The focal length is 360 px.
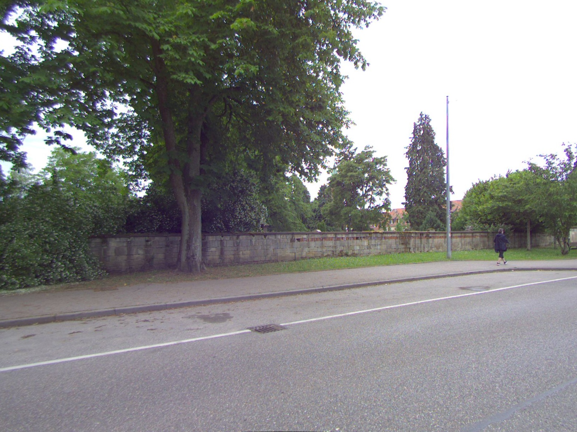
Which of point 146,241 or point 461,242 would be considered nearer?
point 146,241

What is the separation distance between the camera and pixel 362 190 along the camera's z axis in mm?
56886

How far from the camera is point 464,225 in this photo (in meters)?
29.5

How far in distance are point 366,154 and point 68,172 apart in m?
44.2

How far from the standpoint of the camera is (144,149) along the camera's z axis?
15.3 meters

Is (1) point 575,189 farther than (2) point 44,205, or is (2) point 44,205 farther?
(1) point 575,189

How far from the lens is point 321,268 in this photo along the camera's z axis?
1342 cm

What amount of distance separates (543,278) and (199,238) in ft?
39.9

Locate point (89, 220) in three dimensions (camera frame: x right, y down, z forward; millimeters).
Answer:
(-7180, 160, 12788)

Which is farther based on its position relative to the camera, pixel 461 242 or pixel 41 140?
pixel 461 242

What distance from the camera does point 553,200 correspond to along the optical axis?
21.3 m

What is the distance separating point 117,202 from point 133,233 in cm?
281

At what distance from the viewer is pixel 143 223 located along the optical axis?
14.1 meters

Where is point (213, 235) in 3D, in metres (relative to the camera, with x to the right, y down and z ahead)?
(-3.12, 0.78, 14.68)

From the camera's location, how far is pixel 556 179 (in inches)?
843

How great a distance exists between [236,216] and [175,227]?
2.61 meters

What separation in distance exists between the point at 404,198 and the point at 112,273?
51.7 m

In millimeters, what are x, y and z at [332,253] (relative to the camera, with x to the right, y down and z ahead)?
(2234, 1860, 18112)

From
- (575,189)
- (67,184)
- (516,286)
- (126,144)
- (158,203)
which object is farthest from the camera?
(67,184)

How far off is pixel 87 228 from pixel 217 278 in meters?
5.31

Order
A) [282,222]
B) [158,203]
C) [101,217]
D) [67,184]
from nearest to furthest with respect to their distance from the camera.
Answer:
1. [101,217]
2. [158,203]
3. [282,222]
4. [67,184]

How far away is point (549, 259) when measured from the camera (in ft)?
57.4

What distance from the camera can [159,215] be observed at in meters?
14.2
